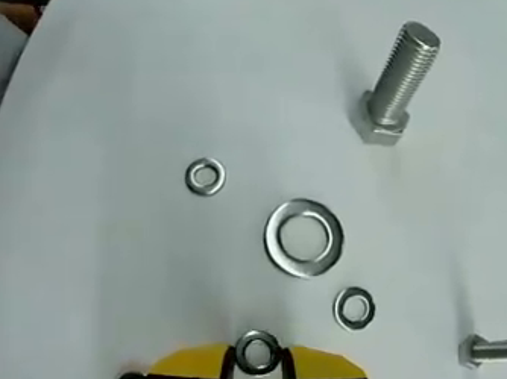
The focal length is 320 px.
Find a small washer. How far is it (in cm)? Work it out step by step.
Pixel: (205, 164)
Endpoints: (185, 177), (225, 177)
Size in pixels = 225 - 185 = 40 px
Real size ≈ 1.9 cm
Distance from the camera = focal length · real size / size in pixels = 320 · 1.9 / 40 = 15.2 cm
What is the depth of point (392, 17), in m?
0.209
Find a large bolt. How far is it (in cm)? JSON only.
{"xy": [380, 119], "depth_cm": 14.7}
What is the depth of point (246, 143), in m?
0.156
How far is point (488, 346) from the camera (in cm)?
10.2
